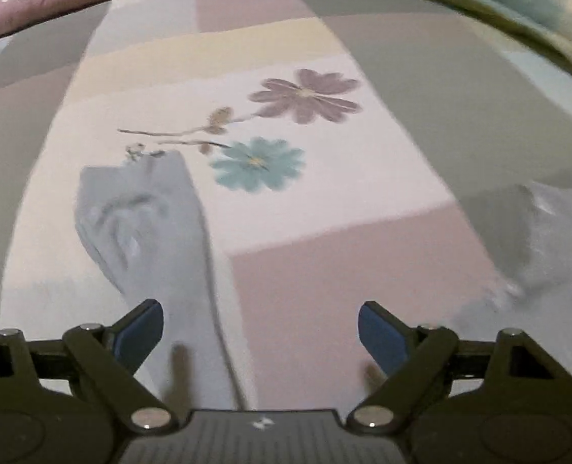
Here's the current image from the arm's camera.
Subtracting the depth of pixel x=337, y=366 from that of pixel x=230, y=68 gives 196 millimeters.
The range from the camera to pixel x=238, y=329 is 208 millimeters.
The distance from the camera to pixel x=47, y=206 is 264 millimeters.
Taking depth into account, pixel x=230, y=68 and pixel x=441, y=164 are 249 millimeters apart.
How much farther pixel x=250, y=104 is than pixel x=441, y=164 from the camera: 55 millimeters.
From the lens, pixel x=302, y=51 is about 408 millimeters away.
The estimated distance from pixel x=238, y=329 to pixel x=250, y=104 is 223 millimeters.
The distance of pixel x=47, y=206 from pixel x=337, y=366 is about 251 millimeters.
